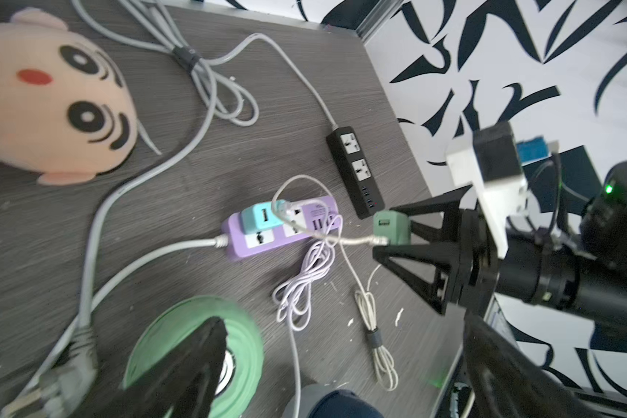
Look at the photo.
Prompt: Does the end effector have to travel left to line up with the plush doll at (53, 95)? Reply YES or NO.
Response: YES

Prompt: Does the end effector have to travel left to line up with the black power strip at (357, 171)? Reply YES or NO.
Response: NO

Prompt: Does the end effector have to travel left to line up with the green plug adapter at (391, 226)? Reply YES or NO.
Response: NO

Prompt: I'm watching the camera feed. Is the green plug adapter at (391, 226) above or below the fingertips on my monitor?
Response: above

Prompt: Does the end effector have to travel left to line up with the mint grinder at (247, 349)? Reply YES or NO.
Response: YES

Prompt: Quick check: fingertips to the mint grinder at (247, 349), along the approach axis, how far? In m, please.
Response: 0.049

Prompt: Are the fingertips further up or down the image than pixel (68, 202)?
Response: down

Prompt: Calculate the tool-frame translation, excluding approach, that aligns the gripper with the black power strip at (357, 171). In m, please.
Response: 0.034 to the right / 0.079 down

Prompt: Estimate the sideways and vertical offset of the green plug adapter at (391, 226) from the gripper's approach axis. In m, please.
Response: 0.051 to the right / 0.045 down

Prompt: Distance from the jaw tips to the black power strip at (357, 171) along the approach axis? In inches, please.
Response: 13.6

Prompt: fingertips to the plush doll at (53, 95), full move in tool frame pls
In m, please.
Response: 0.200 to the left / 0.067 up / 0.120 forward

